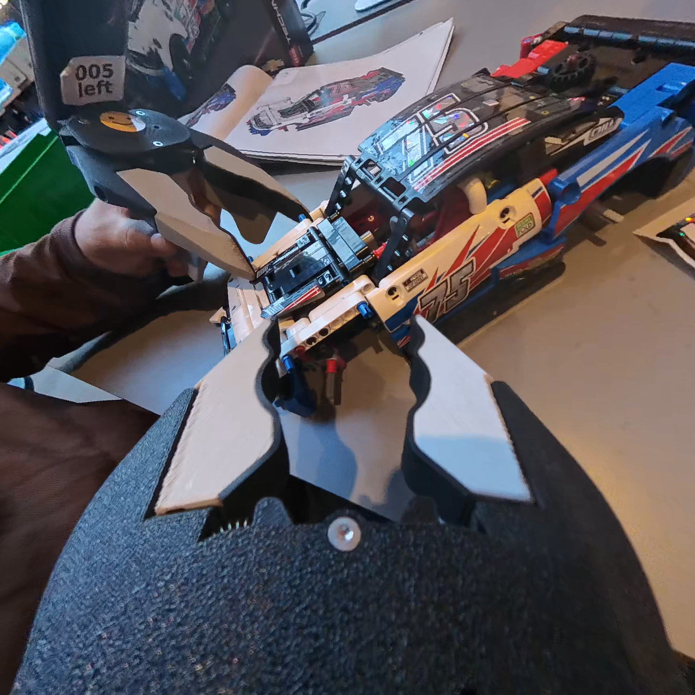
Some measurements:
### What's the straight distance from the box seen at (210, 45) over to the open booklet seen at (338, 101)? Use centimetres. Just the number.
26.9

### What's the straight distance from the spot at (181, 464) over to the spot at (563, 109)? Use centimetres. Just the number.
19.5

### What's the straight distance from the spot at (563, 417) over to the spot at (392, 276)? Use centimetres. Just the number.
10.3

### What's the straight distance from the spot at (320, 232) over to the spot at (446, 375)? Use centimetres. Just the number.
12.6

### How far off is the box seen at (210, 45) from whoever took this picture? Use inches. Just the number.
17.0

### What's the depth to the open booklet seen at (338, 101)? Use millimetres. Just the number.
339

